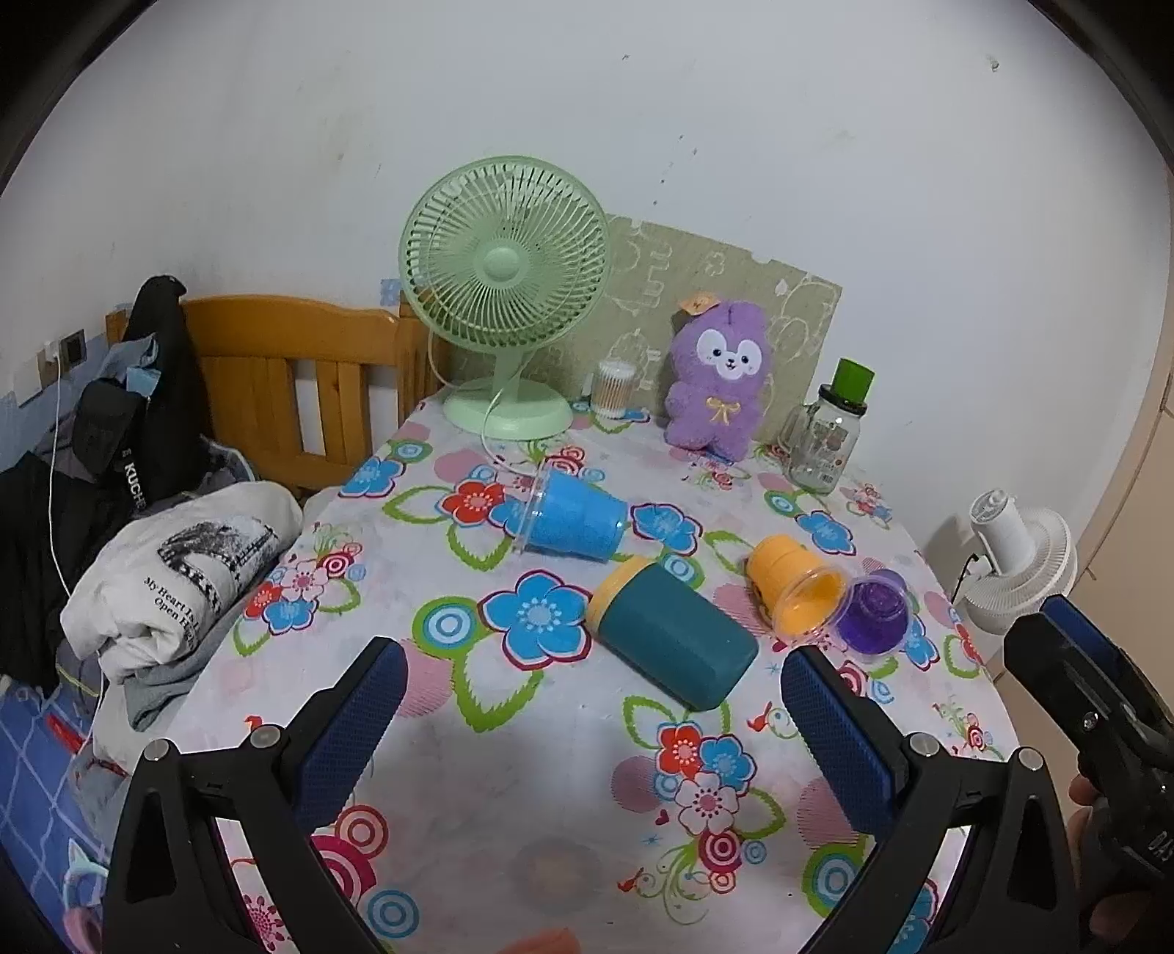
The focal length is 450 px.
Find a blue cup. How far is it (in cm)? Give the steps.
Pixel: (577, 518)
Opposite edges: (526, 505), (621, 538)
Size in the image = √((621 − 526)² + (538 − 505)²) = 101 px
Real size ≈ 7.9 cm
Depth = focal length × real size / size in the image = 450 × 7.9 / 101 = 35.2 cm
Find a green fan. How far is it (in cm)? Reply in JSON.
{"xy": [503, 249], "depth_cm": 36.9}
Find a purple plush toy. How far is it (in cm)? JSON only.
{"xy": [719, 352], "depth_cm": 55.0}
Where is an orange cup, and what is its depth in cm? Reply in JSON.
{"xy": [776, 568], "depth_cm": 34.5}
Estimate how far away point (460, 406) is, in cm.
55.1
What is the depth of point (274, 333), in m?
0.59
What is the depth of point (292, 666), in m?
0.24
